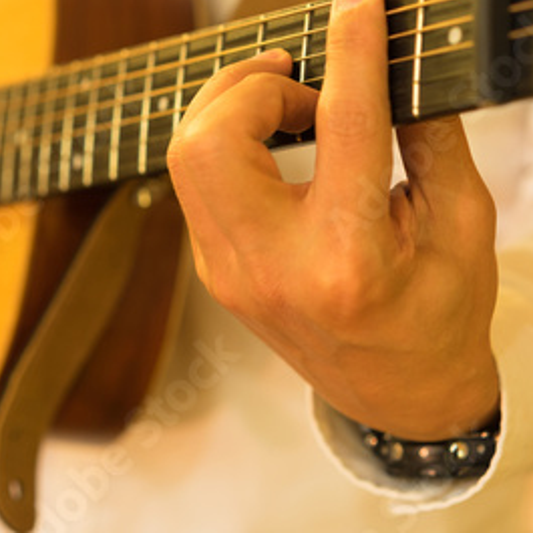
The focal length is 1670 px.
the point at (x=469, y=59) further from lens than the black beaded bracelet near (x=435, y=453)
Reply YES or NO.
NO.
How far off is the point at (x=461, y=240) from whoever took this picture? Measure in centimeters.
Roughly 65.0 centimeters.
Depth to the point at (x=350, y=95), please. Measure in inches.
Roughly 25.0 inches.
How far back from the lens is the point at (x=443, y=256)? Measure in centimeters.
Roughly 65.2 centimeters.
